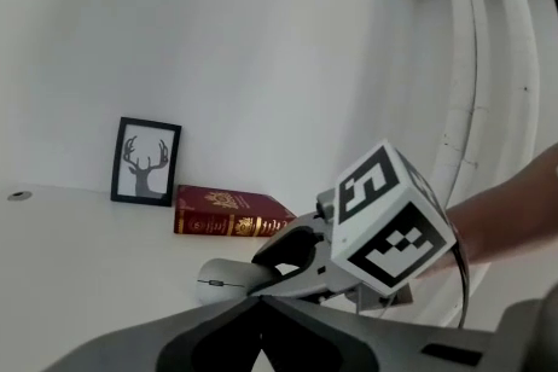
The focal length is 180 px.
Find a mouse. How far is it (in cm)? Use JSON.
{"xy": [224, 278], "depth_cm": 19.4}
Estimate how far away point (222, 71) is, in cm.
39.7
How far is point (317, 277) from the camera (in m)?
0.145
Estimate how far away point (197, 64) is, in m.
0.372
